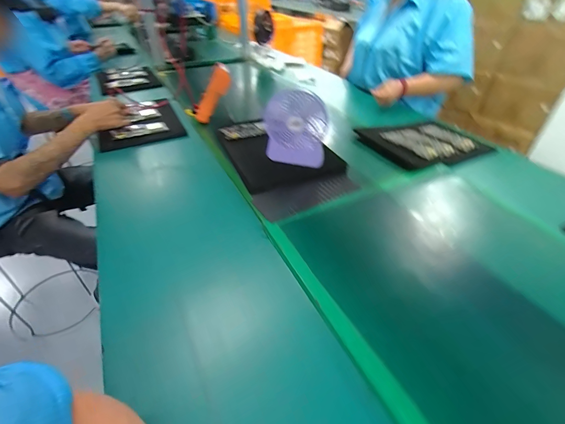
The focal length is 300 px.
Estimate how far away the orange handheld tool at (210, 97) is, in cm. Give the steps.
Opposite edges: (226, 67), (201, 123)
Real size across the line of sight ≈ 18.4 cm
Size in the image = √((226 - 201)² + (123 - 67)²) = 61 px
Distance = focal length · real size / size in the image = 300 · 18.4 / 61 = 90.5 cm
